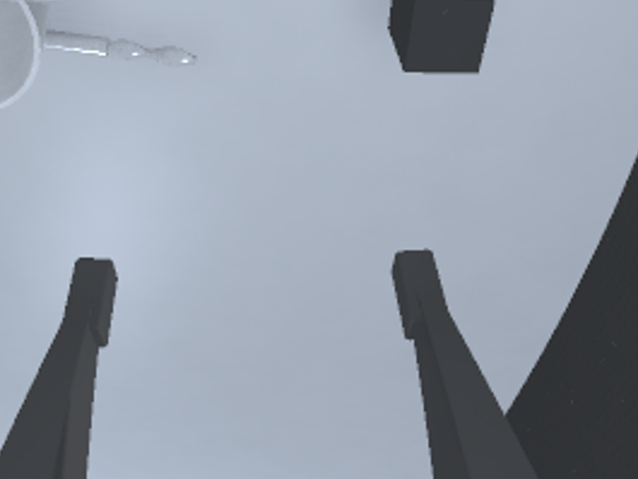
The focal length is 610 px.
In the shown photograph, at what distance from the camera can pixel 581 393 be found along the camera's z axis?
0.894 meters

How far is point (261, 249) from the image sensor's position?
508 mm

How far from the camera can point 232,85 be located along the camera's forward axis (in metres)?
0.377

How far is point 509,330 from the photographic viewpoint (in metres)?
0.664

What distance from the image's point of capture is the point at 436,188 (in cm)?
47.0

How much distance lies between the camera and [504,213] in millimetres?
502

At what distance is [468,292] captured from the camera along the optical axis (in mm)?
591

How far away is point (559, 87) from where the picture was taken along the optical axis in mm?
402
